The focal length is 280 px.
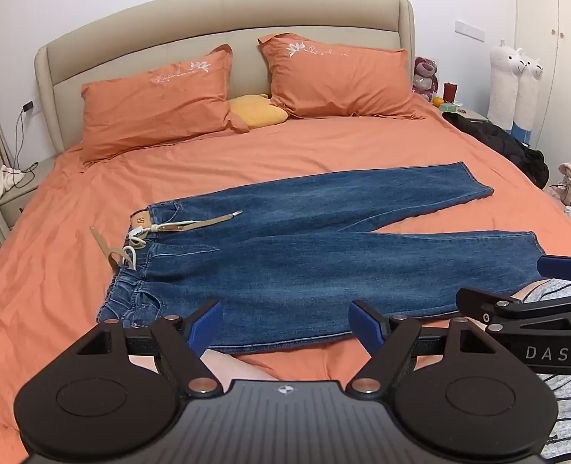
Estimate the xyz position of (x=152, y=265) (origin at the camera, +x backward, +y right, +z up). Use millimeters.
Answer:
(-443, -234, -58)

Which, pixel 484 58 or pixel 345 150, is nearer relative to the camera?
pixel 345 150

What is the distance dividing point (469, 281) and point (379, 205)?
260mm

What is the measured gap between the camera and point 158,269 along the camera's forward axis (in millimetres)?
437

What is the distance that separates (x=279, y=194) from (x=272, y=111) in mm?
504

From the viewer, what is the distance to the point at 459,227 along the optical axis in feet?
1.725

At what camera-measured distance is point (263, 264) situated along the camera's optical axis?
453 mm

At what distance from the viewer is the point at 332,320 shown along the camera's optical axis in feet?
1.221

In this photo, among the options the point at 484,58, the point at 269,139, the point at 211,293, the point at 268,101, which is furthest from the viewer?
the point at 484,58

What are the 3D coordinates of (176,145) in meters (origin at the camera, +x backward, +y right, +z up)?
(-0.875, -0.380, 0.303)

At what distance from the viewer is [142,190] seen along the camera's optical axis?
677 mm

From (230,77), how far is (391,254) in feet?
3.283

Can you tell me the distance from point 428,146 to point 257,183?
0.617 metres

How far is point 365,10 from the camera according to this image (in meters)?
0.975

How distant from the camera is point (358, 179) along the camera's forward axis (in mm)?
659

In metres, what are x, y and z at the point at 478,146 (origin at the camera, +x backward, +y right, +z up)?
(-0.833, 0.744, 0.334)

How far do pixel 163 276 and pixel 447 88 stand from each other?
1693 millimetres

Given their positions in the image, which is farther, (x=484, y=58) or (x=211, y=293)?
(x=484, y=58)

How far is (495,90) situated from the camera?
44.45 inches

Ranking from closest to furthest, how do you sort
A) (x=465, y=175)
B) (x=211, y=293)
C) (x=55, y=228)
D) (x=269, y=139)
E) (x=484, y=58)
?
1. (x=211, y=293)
2. (x=55, y=228)
3. (x=465, y=175)
4. (x=269, y=139)
5. (x=484, y=58)

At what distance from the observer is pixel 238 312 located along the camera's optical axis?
39.0 cm

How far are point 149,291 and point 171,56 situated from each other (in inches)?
41.13

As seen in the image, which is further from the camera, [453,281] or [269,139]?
[269,139]
